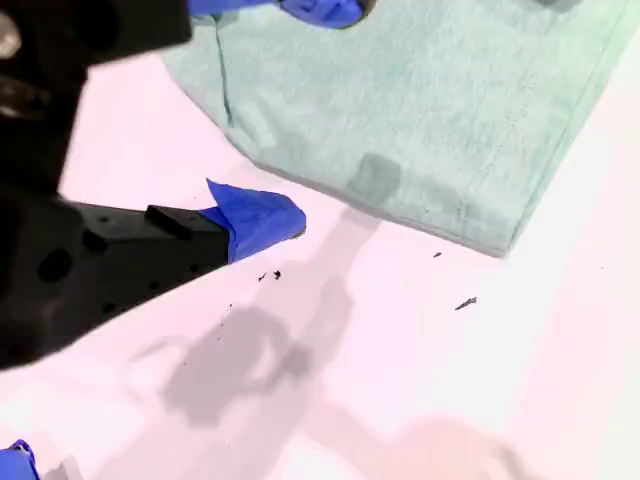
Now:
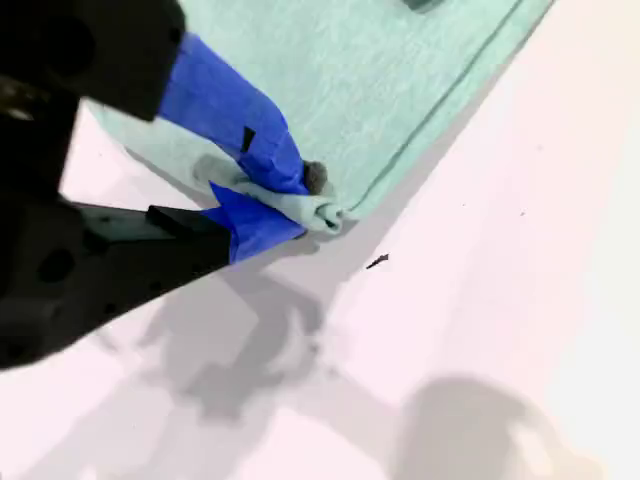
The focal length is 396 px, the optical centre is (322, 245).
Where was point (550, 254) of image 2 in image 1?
out of view
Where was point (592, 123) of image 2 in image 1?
out of view
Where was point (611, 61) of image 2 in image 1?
out of view
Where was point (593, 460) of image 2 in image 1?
out of view
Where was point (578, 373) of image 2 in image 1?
out of view
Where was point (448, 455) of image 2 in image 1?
out of view
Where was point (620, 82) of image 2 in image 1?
out of view
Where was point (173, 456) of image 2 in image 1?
out of view
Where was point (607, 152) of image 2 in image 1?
out of view
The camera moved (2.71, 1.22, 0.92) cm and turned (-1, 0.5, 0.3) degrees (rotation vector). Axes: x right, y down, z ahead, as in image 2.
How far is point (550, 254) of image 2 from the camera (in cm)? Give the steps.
In image 1: out of view, so can't triangulate
Estimated depth ≈ 8.3 cm
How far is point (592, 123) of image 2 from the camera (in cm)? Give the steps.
In image 1: out of view, so can't triangulate
Estimated depth ≈ 8.2 cm
